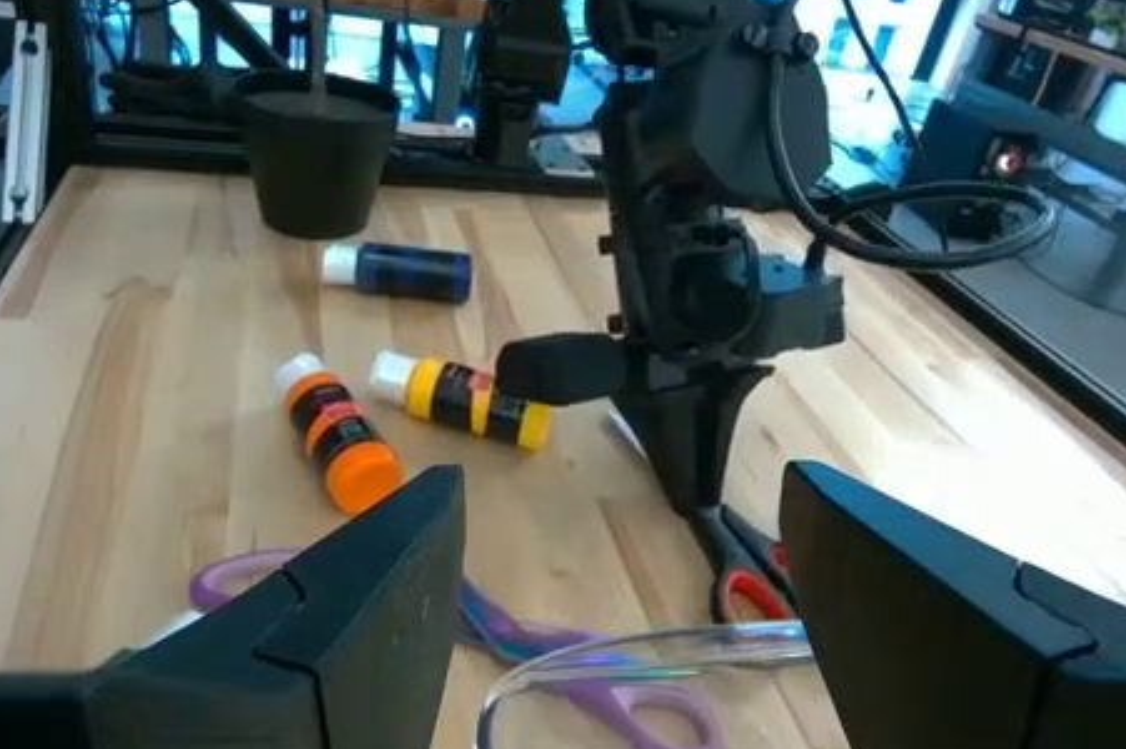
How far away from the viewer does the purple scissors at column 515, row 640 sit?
33.7 cm
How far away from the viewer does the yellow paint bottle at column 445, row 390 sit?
43.3 cm
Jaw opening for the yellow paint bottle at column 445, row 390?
3.3 cm
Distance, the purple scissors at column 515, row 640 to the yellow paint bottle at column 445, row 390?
14.5 cm
